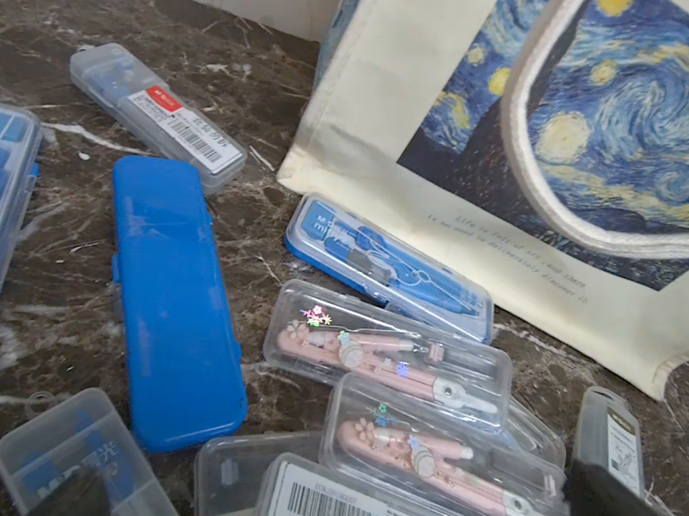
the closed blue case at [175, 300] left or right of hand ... Left.
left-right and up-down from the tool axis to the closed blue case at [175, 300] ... Left: 3.2 in, then down: 1.8 in.
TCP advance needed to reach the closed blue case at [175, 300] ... 5.2 in.
